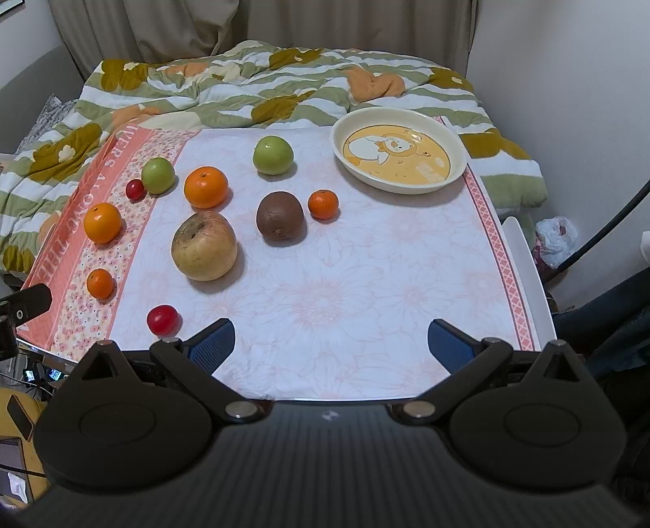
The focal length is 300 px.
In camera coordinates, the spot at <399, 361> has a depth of 269mm.
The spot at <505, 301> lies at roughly 297mm from the camera.
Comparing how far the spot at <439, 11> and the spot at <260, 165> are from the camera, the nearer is the spot at <260, 165>.
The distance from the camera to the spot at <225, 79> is 1003mm.
